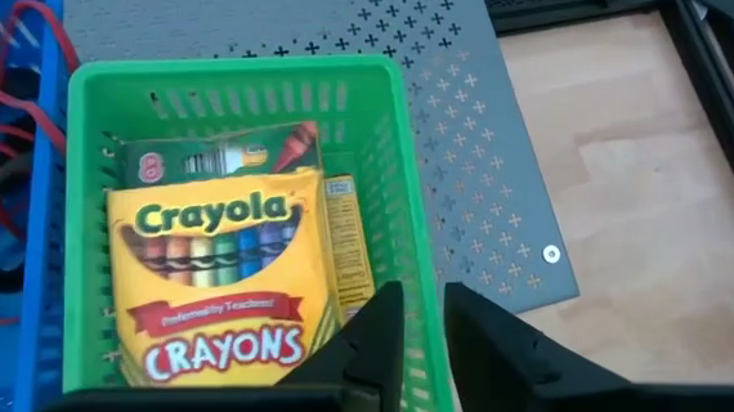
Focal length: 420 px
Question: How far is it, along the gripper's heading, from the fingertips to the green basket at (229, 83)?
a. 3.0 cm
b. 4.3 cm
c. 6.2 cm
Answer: c. 6.2 cm

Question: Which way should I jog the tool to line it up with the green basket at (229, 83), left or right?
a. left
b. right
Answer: a. left

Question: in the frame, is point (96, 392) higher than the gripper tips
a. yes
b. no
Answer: b. no

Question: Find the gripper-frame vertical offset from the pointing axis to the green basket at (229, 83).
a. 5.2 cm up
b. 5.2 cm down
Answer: a. 5.2 cm up

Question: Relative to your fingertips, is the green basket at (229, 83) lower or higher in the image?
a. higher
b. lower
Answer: a. higher

